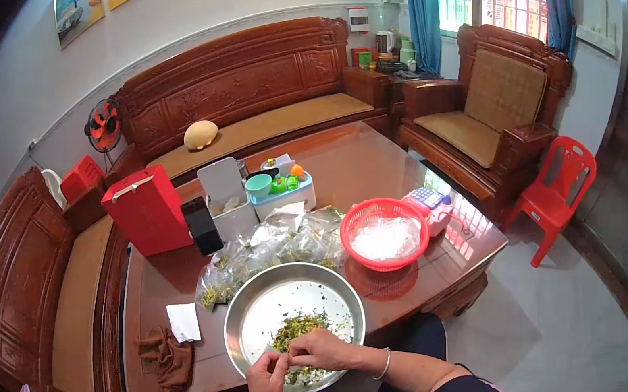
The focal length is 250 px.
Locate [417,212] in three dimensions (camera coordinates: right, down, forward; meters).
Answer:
(0.278, 0.041, 0.622)

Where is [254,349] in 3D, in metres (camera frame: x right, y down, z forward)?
(-0.149, 0.356, 0.489)

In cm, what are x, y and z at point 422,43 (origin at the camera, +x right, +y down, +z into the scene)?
(96.3, -148.1, 184.0)

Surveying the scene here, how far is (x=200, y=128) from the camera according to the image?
1.660 m

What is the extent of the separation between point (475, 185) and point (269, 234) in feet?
3.711

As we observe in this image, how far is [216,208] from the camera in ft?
2.660

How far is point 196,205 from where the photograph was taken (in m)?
0.664

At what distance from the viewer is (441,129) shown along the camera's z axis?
1406mm

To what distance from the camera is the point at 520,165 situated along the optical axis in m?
0.927

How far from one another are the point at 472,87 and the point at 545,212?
1075 millimetres

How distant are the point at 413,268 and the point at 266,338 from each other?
466mm

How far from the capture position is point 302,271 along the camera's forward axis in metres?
0.610

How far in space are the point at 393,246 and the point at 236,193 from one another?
558mm

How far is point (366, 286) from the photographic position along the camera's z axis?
0.621 metres

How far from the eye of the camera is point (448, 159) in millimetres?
1320

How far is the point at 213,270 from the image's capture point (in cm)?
65.8

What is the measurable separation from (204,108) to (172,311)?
5.918 ft

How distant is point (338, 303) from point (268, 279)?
187 millimetres
